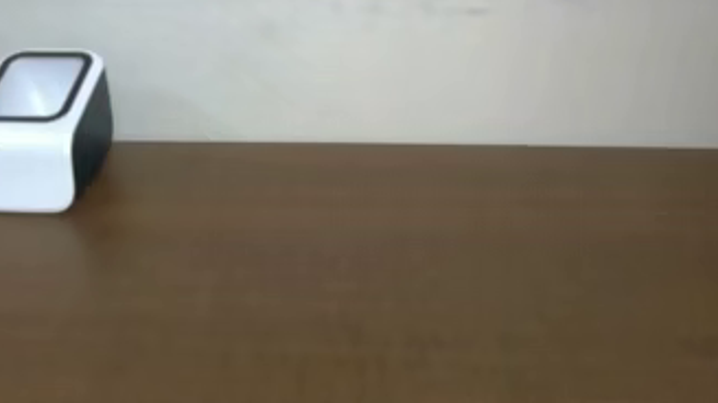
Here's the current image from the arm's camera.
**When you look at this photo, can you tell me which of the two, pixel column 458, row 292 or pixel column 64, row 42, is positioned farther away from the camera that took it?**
pixel column 64, row 42

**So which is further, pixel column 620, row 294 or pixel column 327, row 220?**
pixel column 327, row 220

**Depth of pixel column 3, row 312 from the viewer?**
approx. 40.5 cm

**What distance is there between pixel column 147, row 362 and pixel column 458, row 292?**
approx. 18.7 cm

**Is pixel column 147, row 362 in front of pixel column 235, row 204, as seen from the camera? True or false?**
true

